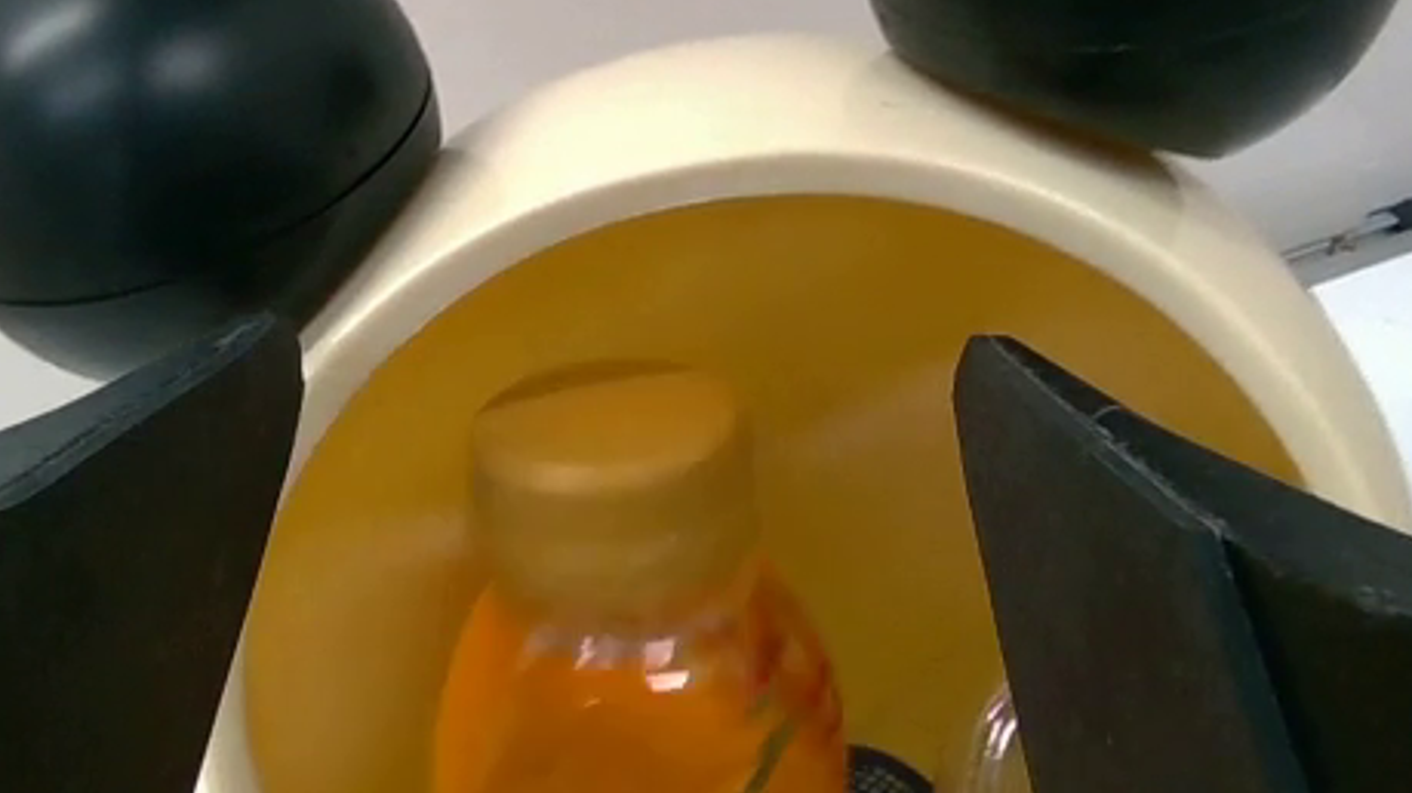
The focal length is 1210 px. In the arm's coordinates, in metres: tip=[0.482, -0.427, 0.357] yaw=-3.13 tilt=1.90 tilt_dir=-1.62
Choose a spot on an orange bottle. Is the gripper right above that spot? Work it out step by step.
Orange bottle: at (641, 791)
Going straight down, the gripper lands at: (662, 526)
Gap right in the image ~ -0.008 m
Gap up in the image ~ -0.016 m
Image right, in the arm's axes = (cos(yaw), sin(yaw)) = (cos(-3.13), sin(-3.13)) = (-1.000, -0.012)
Image up, in the arm's axes = (-sin(yaw), cos(yaw)) = (0.012, -1.000)
Move = gap right * image right + gap up * image up = -0.008 * (-1.000, -0.012) + (-0.016) * (0.012, -1.000) = (0.008, 0.016) m
Target = tip + move = (0.482, -0.427) + (0.008, 0.016) = (0.490, -0.411) m
Length of the move = sqrt(0.008**2 + 0.016**2) = 0.018 m
Lined up (within 0.02 m)? 0.018 < 0.02, so yes
